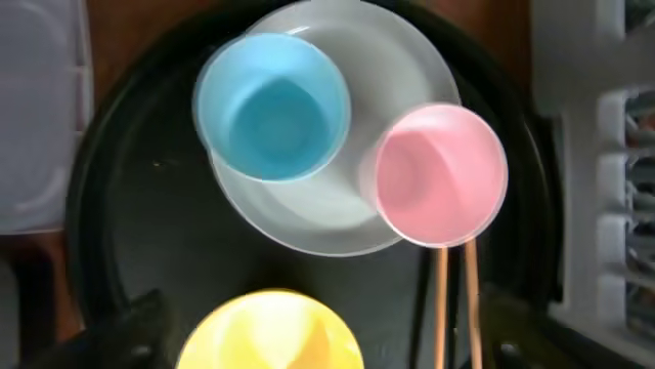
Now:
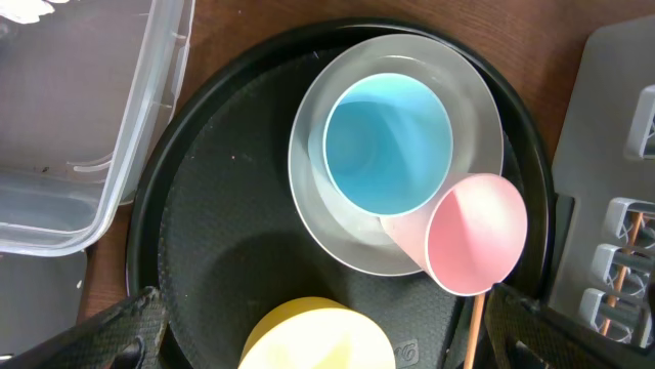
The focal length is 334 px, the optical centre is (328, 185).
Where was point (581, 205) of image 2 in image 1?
[570, 119]
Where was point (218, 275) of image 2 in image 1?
[168, 283]
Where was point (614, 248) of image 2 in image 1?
[622, 159]
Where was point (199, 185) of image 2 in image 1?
[129, 198]
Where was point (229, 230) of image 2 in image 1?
[169, 236]
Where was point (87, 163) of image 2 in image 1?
[26, 201]
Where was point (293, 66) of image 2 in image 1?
[192, 64]
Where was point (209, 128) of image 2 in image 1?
[127, 144]
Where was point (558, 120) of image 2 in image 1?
[521, 35]
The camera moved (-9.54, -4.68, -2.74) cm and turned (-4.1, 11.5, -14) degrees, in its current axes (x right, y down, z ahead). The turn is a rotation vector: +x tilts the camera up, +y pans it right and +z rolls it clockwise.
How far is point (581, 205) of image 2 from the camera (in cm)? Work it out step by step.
Same point in image 1: (570, 119)
Lens distortion: small
Without the rotation = (570, 119) rotated by (4.1, -11.5, 14) degrees = (492, 150)
Disparity in x = 492 - 581 = -89 px
Pixels from centre = 492 - 328 = 164 px
Depth = (focal length * move right - pixels from centre * move ahead) / disparity = (334 * (-9.54) - 164 * (-2.74)) / (-89) = (-3186.36 - (-449.36)) / (-89) = -2737 / (-89) = 30.8 cm
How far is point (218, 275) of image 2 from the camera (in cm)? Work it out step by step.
Same point in image 1: (168, 283)
Lens distortion: small
Without the rotation = (168, 283) rotated by (4.1, -11.5, 14) degrees = (60, 214)
Disparity in x = 60 - 218 = -158 px
Pixels from centre = 60 - 328 = -268 px
Depth = (focal length * move right - pixels from centre * move ahead) / disparity = (334 * (-9.54) - (-268) * (-2.74)) / (-158) = (-3186.36 - 734.32) / (-158) = -3920.68 / (-158) = 24.8 cm
